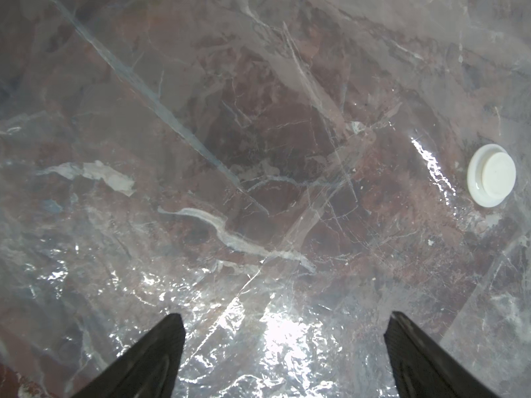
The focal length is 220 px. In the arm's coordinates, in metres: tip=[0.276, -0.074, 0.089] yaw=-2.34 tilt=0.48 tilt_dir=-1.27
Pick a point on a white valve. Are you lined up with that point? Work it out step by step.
White valve: pixel (491, 174)
Where the gripper would land: (259, 261)
Error right in the picture ≈ 0.206 m
Error up in the picture ≈ 0.063 m
Picture right, in the arm's axes = (cos(yaw), sin(yaw)) = (cos(-2.34), sin(-2.34)) = (-0.696, -0.718)
Picture up, in the arm's axes = (-sin(yaw), cos(yaw)) = (0.718, -0.696)
Move = error right * picture right + error up * picture up = 0.206 * (-0.696, -0.718) + 0.063 * (0.718, -0.696) = (-0.098, -0.192) m
Target = tip + move = (0.276, -0.074) + (-0.098, -0.192) = (0.178, -0.266) m
Length of the move = sqrt((-0.098)^2 + (-0.192)^2) = 0.216 m
Lined up (within 0.02 m)? 0.216 >= 0.02, so no
